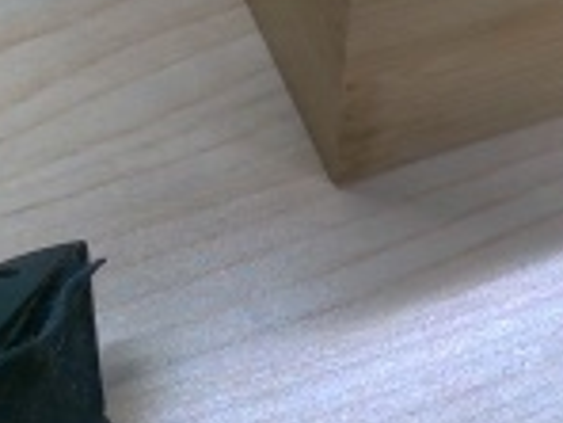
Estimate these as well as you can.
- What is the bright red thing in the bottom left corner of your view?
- The thing in the bottom left corner is not red; it is very dark, almost black.
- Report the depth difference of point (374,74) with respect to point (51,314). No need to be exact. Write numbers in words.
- Two centimetres.
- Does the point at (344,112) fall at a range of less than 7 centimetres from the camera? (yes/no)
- No.
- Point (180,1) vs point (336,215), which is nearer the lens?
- Point (336,215).
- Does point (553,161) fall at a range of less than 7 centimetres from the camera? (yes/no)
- No.
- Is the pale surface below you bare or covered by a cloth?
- Bare
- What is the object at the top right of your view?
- A brown wooden block or box
